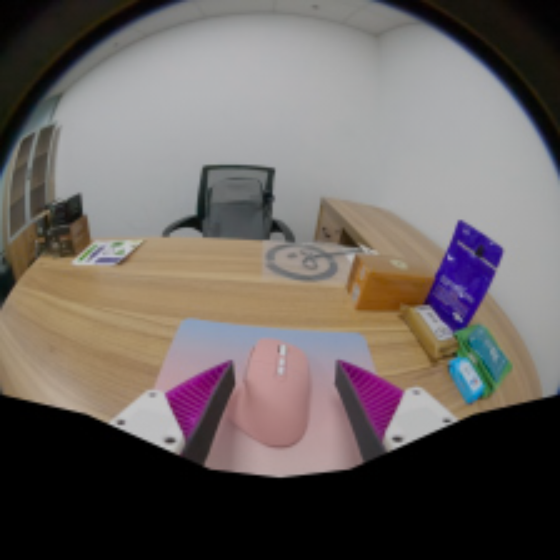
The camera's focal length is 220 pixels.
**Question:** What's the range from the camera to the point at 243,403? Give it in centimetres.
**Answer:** 18.0 cm

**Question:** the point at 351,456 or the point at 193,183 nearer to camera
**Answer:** the point at 351,456

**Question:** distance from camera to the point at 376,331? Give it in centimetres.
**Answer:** 31.2 cm

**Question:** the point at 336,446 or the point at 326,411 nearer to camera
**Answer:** the point at 336,446

